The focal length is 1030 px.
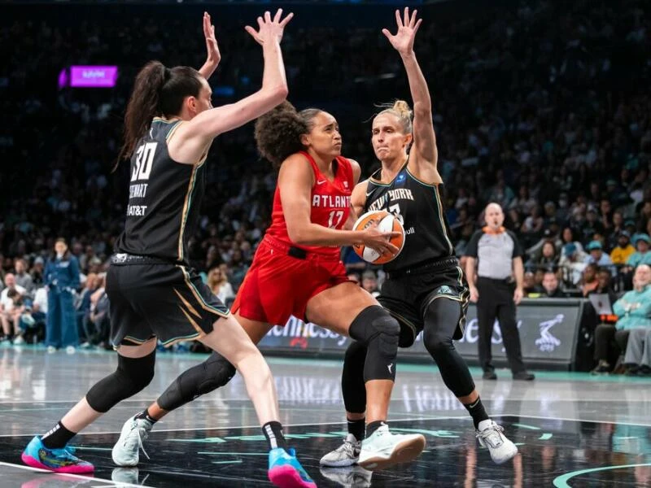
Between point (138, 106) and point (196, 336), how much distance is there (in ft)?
4.25

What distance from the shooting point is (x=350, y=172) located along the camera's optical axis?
612 cm

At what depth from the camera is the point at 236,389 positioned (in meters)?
11.4

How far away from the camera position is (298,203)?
560 centimetres

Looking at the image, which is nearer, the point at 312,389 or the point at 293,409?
the point at 293,409

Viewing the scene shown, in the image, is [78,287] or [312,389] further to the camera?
[78,287]

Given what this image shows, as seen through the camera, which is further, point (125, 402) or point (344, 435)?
point (125, 402)

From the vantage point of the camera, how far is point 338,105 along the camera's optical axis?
30.5 meters

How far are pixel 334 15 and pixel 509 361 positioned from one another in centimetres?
1955

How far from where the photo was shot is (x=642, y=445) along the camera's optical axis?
6.91 meters

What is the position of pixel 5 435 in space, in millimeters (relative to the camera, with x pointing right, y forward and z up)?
(-2169, 6988, -1298)

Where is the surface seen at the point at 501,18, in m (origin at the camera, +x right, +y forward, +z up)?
(4.75, 27.80, 6.08)

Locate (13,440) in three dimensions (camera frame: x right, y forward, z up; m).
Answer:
(-2.04, 6.73, -1.28)

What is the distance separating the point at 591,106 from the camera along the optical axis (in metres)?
24.0

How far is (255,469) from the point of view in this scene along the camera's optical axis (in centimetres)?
566

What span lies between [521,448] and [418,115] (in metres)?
2.28

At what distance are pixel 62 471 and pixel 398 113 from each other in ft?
9.58

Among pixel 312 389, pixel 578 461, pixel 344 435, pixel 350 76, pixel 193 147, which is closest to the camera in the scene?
pixel 193 147

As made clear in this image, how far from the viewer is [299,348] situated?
17.8 m

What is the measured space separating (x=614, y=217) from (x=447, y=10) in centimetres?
1309

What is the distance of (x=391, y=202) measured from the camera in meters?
6.38

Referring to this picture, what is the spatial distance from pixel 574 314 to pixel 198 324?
10.4m

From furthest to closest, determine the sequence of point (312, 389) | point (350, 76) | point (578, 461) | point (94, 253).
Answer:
point (350, 76), point (94, 253), point (312, 389), point (578, 461)
